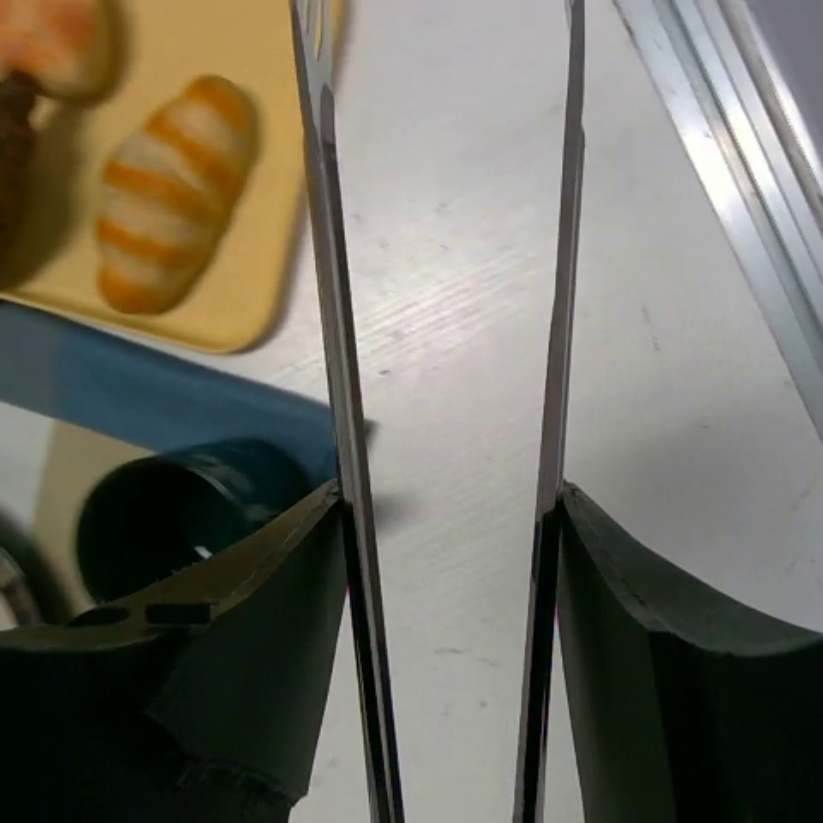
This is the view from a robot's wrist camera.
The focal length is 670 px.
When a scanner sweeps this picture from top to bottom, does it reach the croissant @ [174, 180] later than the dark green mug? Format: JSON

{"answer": "no"}

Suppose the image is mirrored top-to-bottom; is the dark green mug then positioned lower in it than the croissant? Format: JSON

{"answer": "no"}

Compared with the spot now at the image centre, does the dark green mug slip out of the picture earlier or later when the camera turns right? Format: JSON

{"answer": "earlier"}

